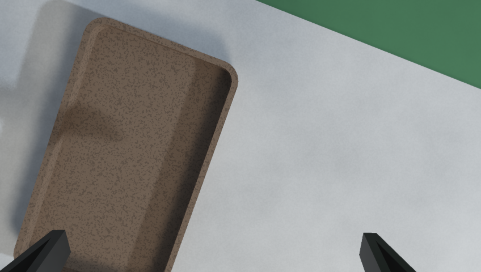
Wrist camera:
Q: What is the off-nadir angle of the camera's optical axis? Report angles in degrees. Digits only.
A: 8
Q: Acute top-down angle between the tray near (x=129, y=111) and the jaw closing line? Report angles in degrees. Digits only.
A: 70
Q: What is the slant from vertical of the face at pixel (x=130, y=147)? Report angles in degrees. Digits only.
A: 90
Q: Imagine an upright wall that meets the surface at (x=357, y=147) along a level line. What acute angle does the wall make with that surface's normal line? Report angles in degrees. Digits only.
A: 0
